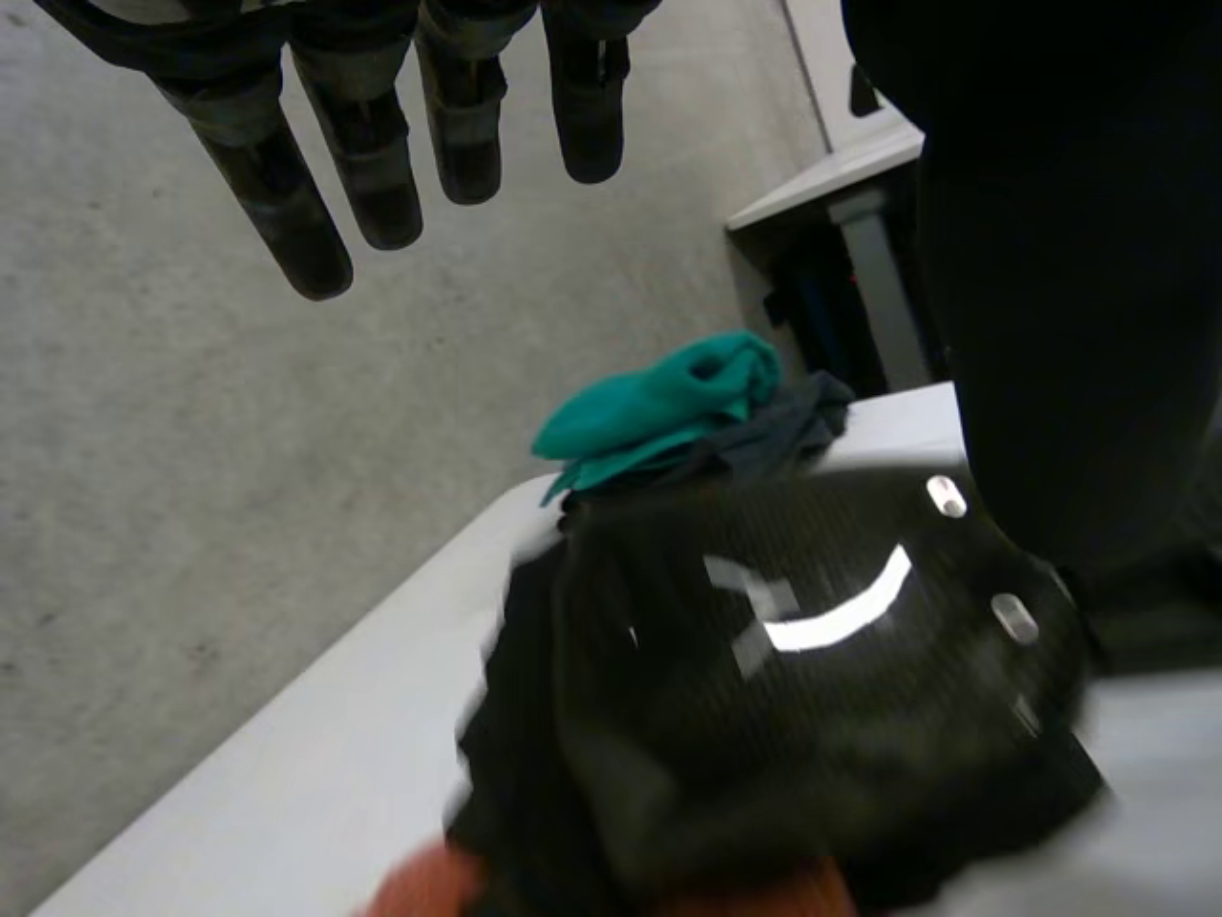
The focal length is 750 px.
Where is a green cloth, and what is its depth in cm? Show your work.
Location: (621, 425)
Opposite edges: (548, 458), (778, 365)
Size in the image = √((778 - 548)² + (458 - 365)²) = 248 px
Physical size ≈ 21.9 cm
Distance = focal length · physical size / size in the image = 750 · 21.9 / 248 = 66.2 cm
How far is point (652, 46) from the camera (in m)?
1.55
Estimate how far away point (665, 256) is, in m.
1.44
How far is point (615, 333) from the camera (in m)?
1.26
